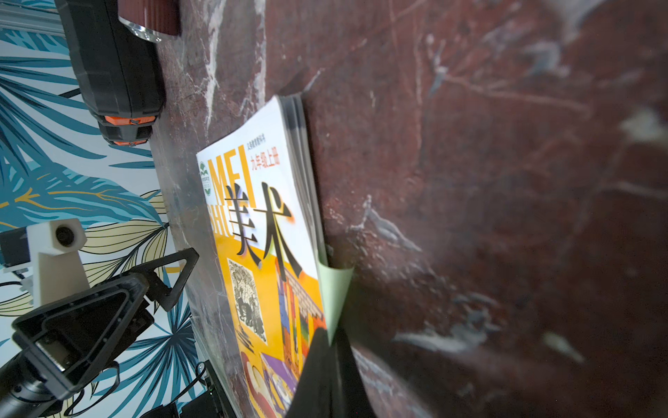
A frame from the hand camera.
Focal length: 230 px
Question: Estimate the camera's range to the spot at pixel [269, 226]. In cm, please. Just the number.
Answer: 13.5

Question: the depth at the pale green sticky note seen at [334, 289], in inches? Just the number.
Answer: 3.3

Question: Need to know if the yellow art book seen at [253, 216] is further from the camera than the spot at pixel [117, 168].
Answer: no

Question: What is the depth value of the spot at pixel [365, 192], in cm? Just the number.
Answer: 8.0

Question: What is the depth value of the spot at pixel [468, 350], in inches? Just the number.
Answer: 2.5

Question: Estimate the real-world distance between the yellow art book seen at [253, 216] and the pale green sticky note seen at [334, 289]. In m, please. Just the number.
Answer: 0.088

